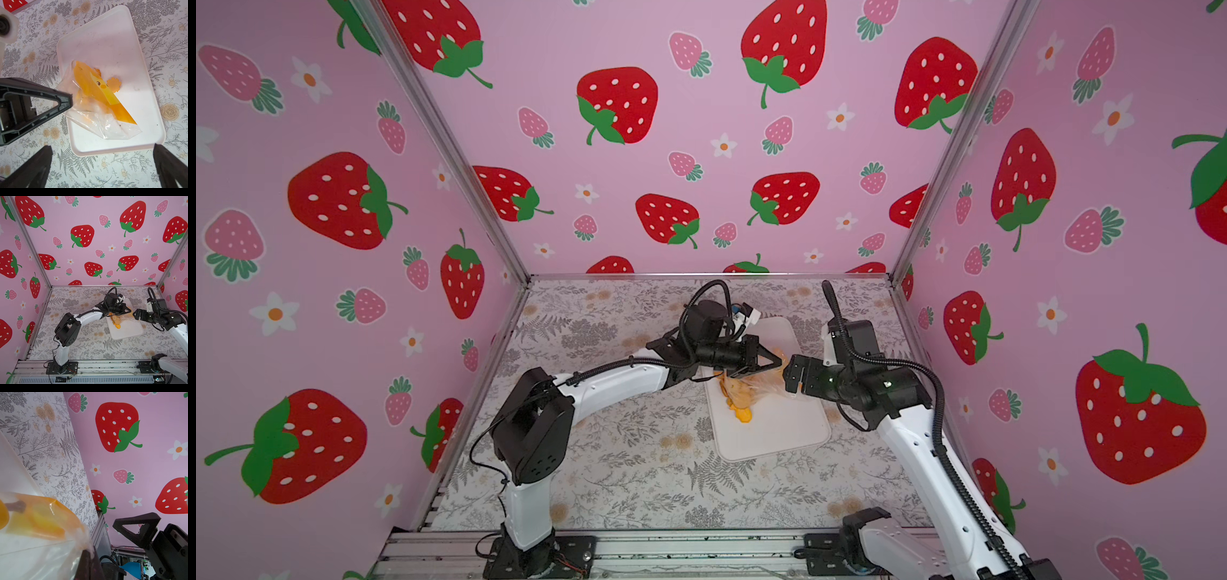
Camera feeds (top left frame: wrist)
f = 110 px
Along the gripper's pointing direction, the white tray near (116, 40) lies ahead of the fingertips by 29 cm.
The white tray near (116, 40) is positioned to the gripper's right.
